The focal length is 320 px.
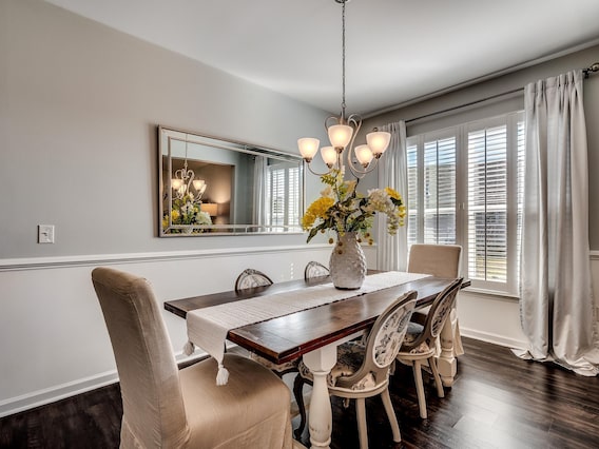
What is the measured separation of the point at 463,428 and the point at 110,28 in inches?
139

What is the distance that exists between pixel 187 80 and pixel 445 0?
2.06 meters

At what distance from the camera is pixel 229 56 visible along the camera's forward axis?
275cm

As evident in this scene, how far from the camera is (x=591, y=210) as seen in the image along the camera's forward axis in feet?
8.56

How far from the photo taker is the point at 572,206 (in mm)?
2597

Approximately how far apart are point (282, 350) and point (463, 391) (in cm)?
175

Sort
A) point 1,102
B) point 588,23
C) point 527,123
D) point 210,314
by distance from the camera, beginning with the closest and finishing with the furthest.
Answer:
point 210,314, point 1,102, point 588,23, point 527,123

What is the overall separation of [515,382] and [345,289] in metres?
1.48

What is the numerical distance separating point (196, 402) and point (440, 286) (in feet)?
5.71

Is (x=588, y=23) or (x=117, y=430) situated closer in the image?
(x=117, y=430)

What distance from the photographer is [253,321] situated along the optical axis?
142cm

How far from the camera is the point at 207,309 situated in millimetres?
1634

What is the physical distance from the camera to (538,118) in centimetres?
278

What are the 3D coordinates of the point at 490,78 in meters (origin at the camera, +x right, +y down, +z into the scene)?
(1.88, -1.43, 3.13)

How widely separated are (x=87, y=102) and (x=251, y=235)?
174 centimetres

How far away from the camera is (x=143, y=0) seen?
205 cm

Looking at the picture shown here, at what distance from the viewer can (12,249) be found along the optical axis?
196 cm

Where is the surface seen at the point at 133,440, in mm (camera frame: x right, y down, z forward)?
(-640, 831, 1217)

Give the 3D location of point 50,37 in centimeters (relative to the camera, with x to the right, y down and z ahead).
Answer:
(-166, -124, 210)

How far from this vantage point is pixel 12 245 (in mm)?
1964

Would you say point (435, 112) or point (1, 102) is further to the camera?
point (435, 112)

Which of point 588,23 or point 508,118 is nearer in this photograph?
point 588,23

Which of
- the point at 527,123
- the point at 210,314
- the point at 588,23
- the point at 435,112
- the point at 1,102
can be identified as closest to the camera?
the point at 210,314
